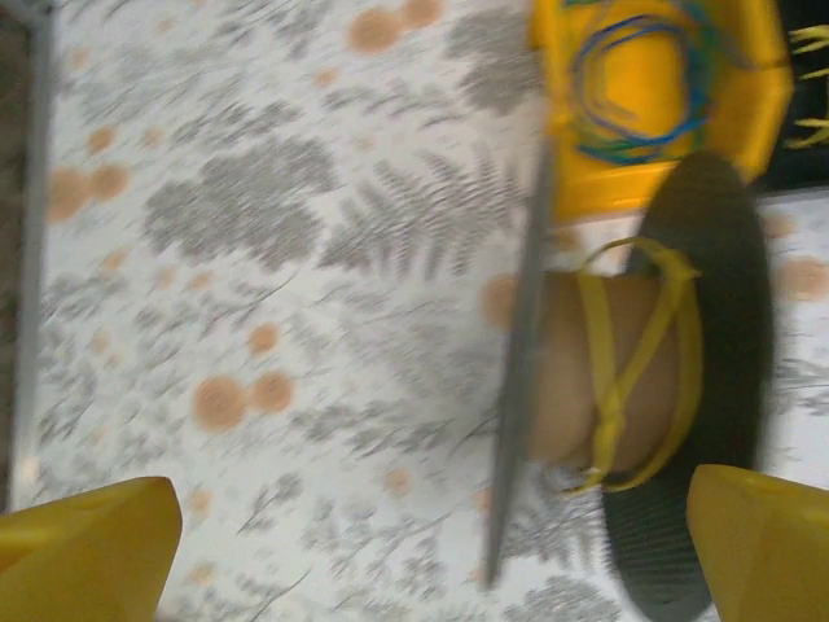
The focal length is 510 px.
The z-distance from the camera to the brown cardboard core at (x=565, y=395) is 18.5 cm.
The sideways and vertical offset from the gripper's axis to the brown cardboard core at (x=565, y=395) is 5.2 cm to the right and 3.7 cm down.
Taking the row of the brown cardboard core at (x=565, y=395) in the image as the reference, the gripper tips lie below it.
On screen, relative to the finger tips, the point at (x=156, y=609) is lower.
